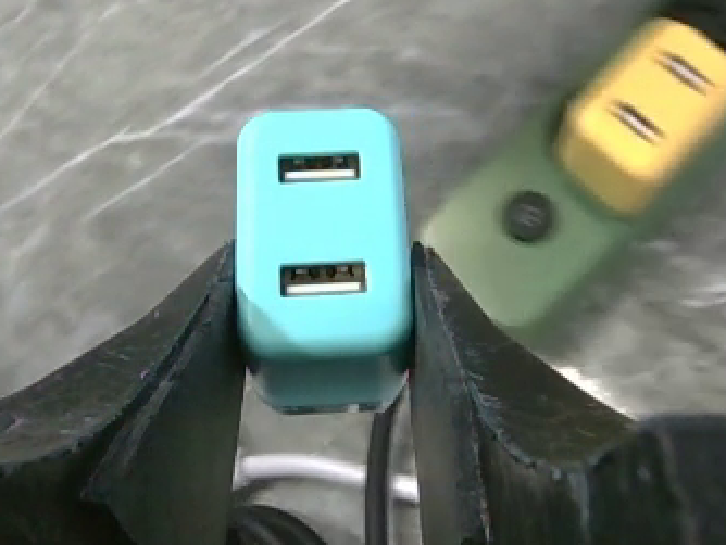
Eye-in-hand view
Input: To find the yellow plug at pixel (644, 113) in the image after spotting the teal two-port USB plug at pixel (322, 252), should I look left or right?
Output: right
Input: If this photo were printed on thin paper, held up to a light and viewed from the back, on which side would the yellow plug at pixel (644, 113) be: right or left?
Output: left
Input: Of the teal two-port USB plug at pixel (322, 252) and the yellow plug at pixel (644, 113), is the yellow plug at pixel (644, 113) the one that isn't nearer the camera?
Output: yes
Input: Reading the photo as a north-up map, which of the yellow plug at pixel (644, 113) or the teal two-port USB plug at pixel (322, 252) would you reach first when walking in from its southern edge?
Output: the teal two-port USB plug
